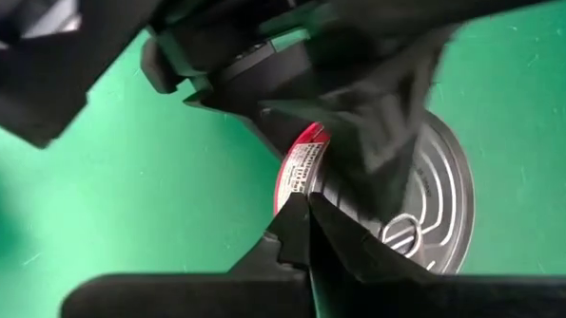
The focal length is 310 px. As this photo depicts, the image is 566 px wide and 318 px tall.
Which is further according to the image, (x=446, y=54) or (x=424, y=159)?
(x=446, y=54)

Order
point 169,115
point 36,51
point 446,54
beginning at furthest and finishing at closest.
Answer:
point 169,115 > point 446,54 > point 36,51

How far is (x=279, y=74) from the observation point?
0.425 ft

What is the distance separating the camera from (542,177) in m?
0.165

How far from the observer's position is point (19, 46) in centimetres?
5.0

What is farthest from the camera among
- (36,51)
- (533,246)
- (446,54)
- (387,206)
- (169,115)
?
(169,115)

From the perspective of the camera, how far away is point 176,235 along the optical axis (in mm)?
195

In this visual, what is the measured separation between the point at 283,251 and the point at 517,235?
0.155m

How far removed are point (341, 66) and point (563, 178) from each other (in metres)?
0.160

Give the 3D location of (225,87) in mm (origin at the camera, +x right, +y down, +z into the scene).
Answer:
(-24, -30, 131)

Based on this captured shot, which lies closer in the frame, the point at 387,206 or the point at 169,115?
the point at 387,206

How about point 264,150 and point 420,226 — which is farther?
point 264,150

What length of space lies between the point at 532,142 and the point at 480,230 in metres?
0.056

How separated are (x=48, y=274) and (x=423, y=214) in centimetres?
23.4

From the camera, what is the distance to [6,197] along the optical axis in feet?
0.735

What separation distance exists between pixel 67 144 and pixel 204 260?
13.9 cm

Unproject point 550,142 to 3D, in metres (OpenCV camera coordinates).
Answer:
(0.143, -0.009, 0.168)

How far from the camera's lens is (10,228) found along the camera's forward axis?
21.7 centimetres

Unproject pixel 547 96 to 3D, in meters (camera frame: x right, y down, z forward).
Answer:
(0.147, -0.035, 0.174)

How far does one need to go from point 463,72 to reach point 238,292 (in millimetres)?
198

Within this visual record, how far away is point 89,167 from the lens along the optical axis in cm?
21.8

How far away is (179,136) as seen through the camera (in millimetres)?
210

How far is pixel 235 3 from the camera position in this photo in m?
0.078
